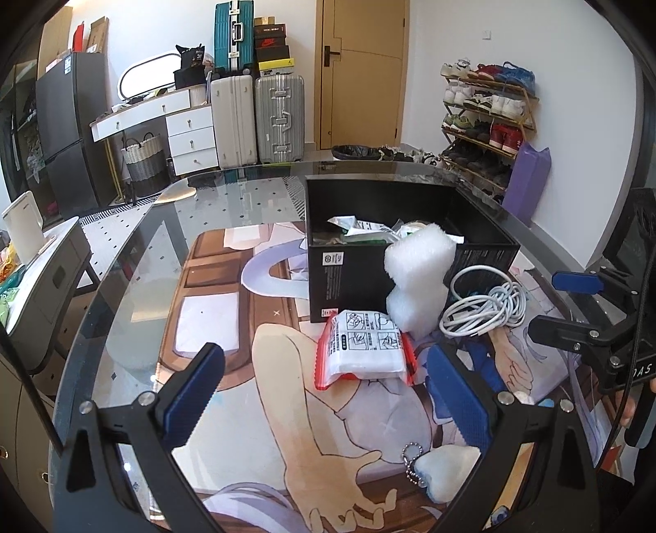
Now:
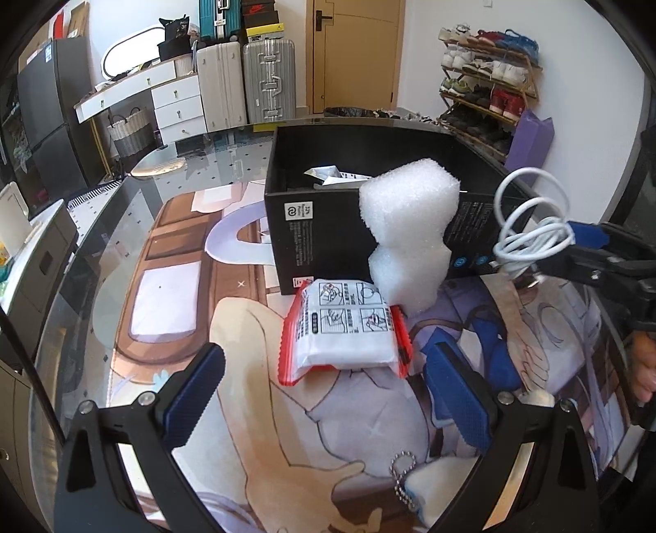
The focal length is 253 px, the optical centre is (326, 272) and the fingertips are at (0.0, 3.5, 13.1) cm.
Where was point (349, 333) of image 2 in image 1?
[370, 350]
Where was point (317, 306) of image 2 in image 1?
[345, 329]
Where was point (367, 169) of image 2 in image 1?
[381, 217]
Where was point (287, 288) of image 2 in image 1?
[316, 317]
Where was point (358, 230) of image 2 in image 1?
[376, 273]
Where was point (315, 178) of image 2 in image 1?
[338, 226]
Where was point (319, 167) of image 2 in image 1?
[340, 216]
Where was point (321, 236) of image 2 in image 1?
[347, 277]
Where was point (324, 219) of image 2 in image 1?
[351, 265]
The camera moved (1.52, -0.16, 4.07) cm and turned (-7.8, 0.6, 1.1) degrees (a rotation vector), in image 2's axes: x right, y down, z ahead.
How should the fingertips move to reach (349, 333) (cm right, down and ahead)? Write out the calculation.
Match in image 1: (370, 350)
Lens distortion: too large to triangulate
Depth by eye ≈ 11.7 cm
Right of the camera = (x - centre x) × depth / focal length = (349 - 326) × 11.7 / 253 = 1.1 cm
Down from the camera = (y - centre y) × depth / focal length = (333 - 272) × 11.7 / 253 = 2.8 cm
Offset = (right, down, depth) - fingertips = (1.1, 2.8, 11.7) - (0.0, 3.5, 13.1) = (1.1, -0.7, -1.4) cm
Between the fingers? yes
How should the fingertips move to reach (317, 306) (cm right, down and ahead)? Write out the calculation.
Match in image 1: (345, 329)
Lens distortion: small
Corrected for the turn = (345, 329) rotated by (7.8, -0.6, -1.1) degrees = (343, 293)
Parallax in x = 343 - 317 = 26 px
Pixels from centre = 343 - 326 = 17 px
Depth = (focal length × move right - pixels from centre × move ahead) / parallax = (253 × 1.52 - 17 × 4.07) / 26 = (384.56 - 69.19) / 26 = 315.37 / 26 = 12.1 cm
Right of the camera = (x - centre x) × depth / focal length = (317 - 326) × 12.1 / 253 = -0.4 cm
Down from the camera = (y - centre y) × depth / focal length = (306 - 272) × 12.1 / 253 = 1.6 cm
Offset = (right, down, depth) - fingertips = (-0.4, 1.6, 12.1) - (0.0, 3.5, 13.1) = (-0.4, -1.9, -1.0) cm
Between the fingers? no
